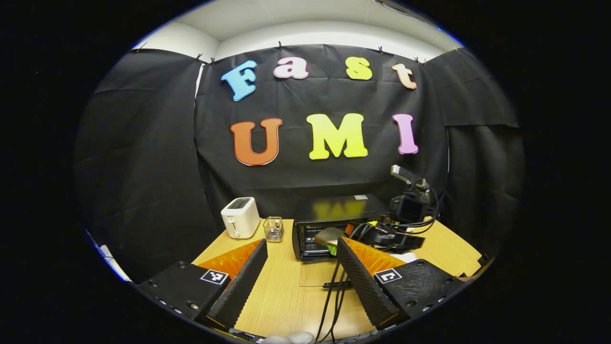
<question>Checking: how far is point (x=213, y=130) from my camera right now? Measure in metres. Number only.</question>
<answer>0.754</answer>
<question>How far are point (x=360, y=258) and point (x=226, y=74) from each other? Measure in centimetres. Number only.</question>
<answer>117.1</answer>
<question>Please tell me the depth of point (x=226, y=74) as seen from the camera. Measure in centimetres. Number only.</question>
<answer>69.7</answer>
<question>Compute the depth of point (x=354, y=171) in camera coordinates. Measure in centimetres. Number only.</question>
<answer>78.4</answer>
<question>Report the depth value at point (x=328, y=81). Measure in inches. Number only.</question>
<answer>28.8</answer>
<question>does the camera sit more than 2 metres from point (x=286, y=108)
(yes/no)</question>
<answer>no</answer>
